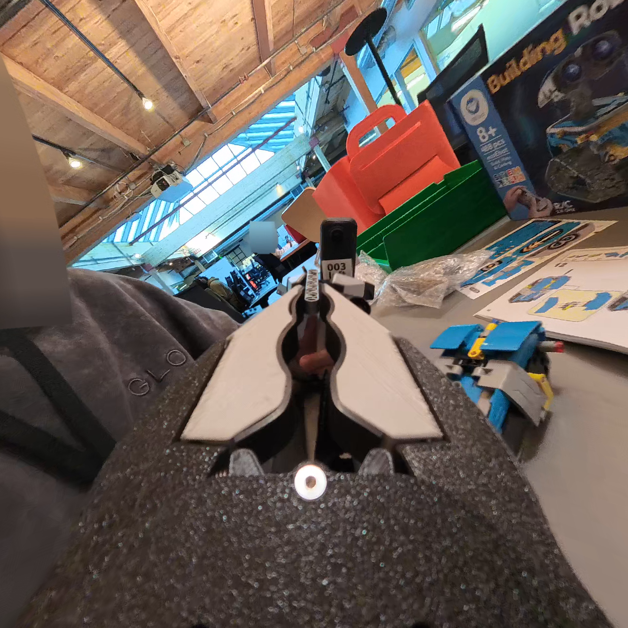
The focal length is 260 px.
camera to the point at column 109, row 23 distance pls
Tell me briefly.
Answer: The point at column 109, row 23 has a depth from the camera of 2.457 m.
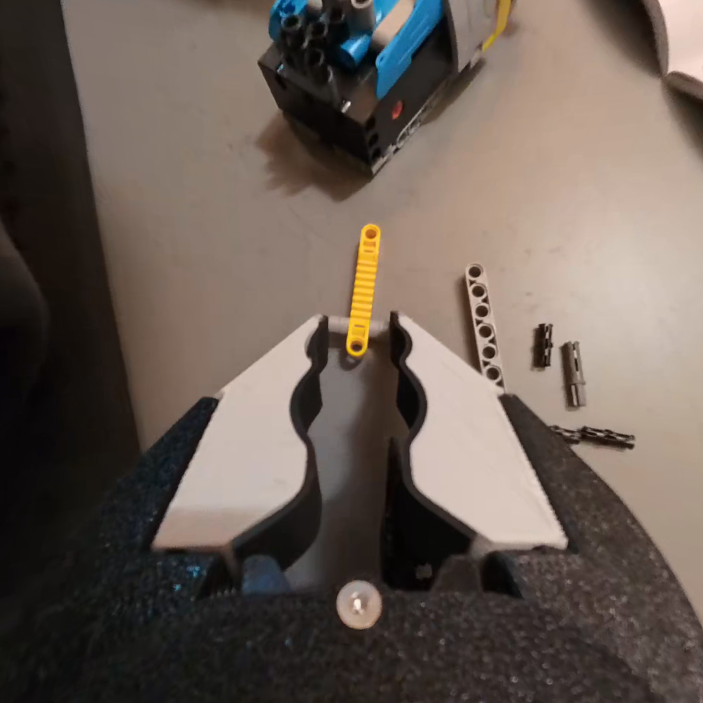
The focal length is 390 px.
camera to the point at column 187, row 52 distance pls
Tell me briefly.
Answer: The point at column 187, row 52 has a depth from the camera of 0.211 m.
